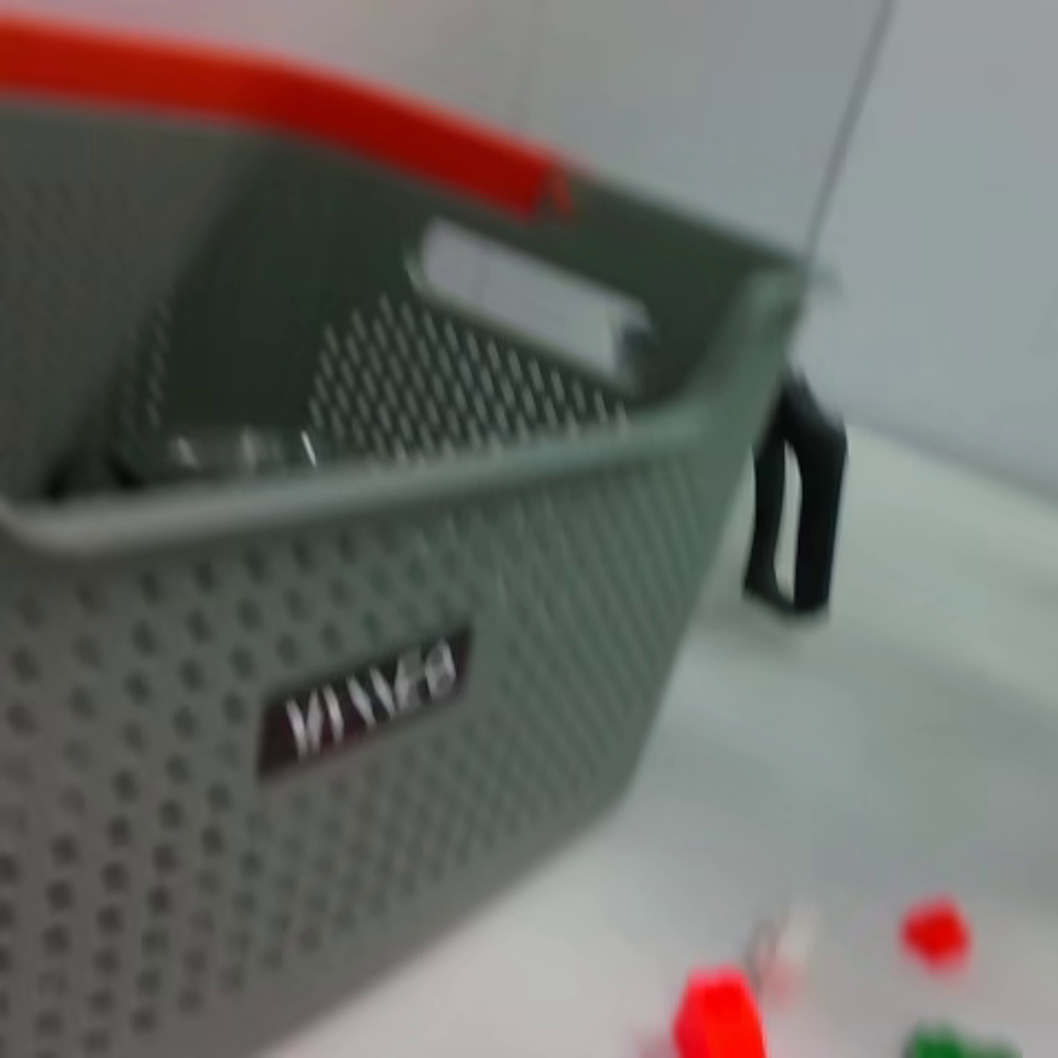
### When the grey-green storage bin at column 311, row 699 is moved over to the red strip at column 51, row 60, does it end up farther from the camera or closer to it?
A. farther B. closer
A. farther

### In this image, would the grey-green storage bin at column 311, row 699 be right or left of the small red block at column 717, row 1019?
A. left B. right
A. left

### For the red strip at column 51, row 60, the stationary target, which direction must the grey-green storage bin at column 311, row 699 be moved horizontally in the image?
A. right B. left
B. left

